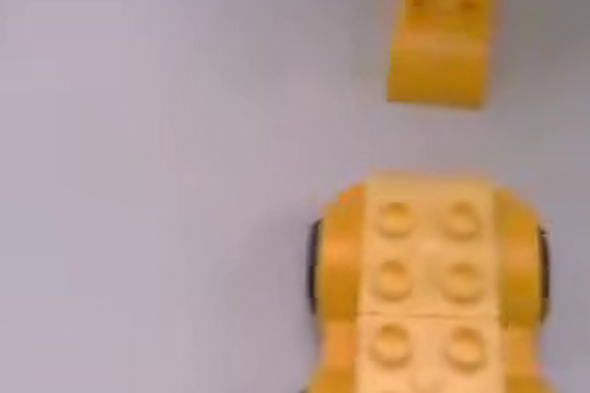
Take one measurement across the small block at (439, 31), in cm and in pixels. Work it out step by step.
Actual size ~ 3.2 cm
Edge pixels: (393, 27), (494, 37)
Apparent size = sqrt((494 - 393)**2 + (37 - 27)**2) = 101 px
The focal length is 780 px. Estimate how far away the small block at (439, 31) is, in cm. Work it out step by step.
Distance from the camera = focal length * actual size / apparent size = 780 * 3.2 / 101 = 24.7 cm
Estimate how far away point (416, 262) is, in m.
0.18
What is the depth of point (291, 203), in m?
0.24
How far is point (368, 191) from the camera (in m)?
0.20
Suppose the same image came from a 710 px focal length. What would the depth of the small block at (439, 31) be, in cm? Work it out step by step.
Distance from the camera = focal length * actual size / apparent size = 710 * 3.2 / 101 = 22.5 cm
